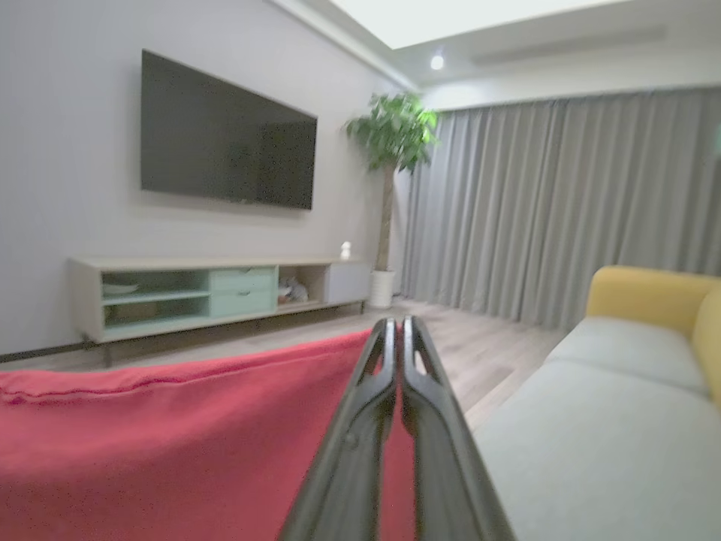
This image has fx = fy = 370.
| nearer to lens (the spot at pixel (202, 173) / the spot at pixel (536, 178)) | spot at pixel (202, 173) |
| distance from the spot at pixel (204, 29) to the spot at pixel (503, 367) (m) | 2.68 |
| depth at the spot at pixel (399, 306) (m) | 3.75 |
